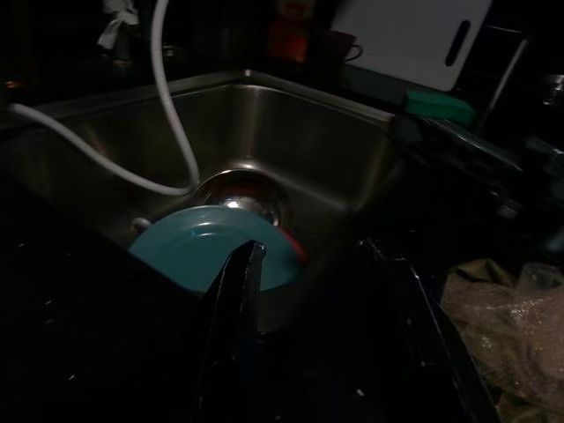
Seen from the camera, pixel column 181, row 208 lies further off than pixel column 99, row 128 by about 5 inches.
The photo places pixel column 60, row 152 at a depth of 17 inches.
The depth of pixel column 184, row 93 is 23 inches.
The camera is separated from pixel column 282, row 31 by 29 inches.
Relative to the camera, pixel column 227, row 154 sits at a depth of 28 inches.
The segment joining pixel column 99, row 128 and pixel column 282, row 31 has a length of 17 inches.
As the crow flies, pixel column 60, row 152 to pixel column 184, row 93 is 8 inches.
